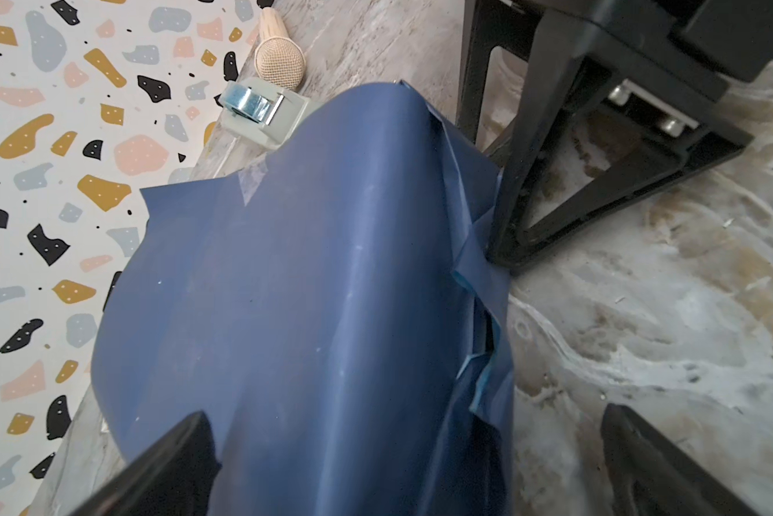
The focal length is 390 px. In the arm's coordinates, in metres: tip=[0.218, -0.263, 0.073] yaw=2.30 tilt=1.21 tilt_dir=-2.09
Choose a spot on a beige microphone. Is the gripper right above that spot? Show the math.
Beige microphone: pixel (280, 58)
Spot straight below the gripper: (406, 439)
Error right in the image ~ -0.168 m
Error up in the image ~ 0.322 m
Image right, in the arm's axes = (cos(yaw), sin(yaw)) = (cos(2.30), sin(2.30)) = (-0.666, 0.746)
Image up, in the arm's axes = (-sin(yaw), cos(yaw)) = (-0.746, -0.666)
Move = error right * image right + error up * image up = -0.168 * (-0.666, 0.746) + 0.322 * (-0.746, -0.666) = (-0.128, -0.340) m
Goal = tip + move = (0.218, -0.263) + (-0.128, -0.340) = (0.090, -0.603) m
Length of the move = sqrt((-0.128)**2 + (-0.340)**2) = 0.363 m
Lined up (within 0.02 m)? 0.363 >= 0.02, so no
